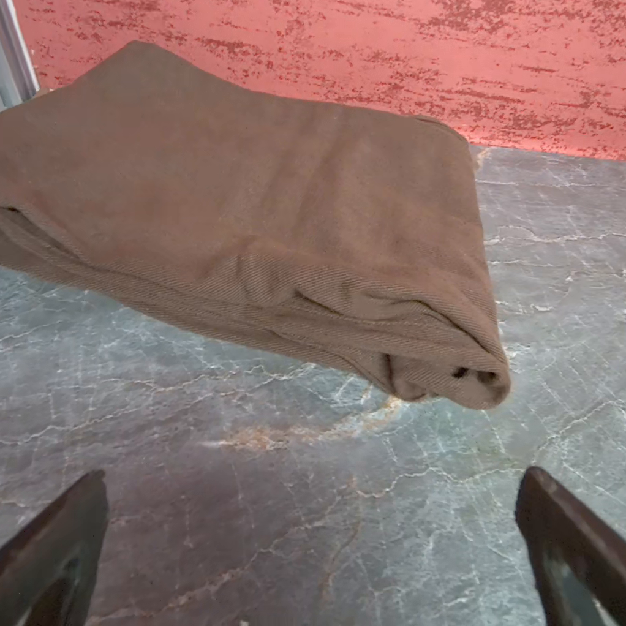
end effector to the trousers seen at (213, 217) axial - 18.0 centimetres
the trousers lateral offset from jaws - left 5.9 centimetres
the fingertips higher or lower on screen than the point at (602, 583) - higher
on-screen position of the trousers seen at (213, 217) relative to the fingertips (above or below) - above
